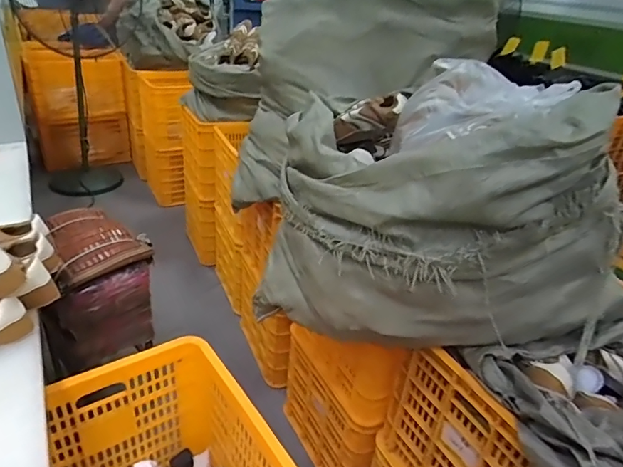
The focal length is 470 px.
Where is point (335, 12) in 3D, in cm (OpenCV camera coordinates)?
(5.7, -53.7, 113.5)

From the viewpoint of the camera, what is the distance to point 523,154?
688mm

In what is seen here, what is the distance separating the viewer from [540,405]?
2.466ft

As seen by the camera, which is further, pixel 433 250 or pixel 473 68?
pixel 473 68

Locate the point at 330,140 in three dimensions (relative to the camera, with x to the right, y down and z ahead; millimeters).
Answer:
(36, -177, 890)

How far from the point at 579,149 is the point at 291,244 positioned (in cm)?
52.6

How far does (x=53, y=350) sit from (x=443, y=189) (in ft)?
4.907

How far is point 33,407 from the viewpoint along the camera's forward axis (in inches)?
25.10

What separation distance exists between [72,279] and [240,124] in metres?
0.958

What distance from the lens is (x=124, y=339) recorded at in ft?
4.558

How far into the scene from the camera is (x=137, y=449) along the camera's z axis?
0.983 meters

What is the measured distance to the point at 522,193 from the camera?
0.712 metres

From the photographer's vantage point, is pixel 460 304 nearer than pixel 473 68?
Yes

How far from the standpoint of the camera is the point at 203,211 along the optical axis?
2.201 meters

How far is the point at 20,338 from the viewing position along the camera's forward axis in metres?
0.741

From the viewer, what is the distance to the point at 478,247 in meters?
0.758

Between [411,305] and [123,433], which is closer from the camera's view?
[411,305]

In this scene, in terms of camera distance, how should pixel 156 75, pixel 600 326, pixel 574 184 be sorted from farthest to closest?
pixel 156 75 > pixel 600 326 > pixel 574 184

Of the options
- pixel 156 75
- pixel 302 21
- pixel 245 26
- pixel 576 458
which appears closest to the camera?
pixel 576 458

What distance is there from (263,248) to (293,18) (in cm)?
73.1

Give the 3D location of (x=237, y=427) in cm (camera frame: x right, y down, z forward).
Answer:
(-13.7, 35.7, 84.9)

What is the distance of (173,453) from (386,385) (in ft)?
1.719

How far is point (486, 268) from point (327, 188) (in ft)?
0.959
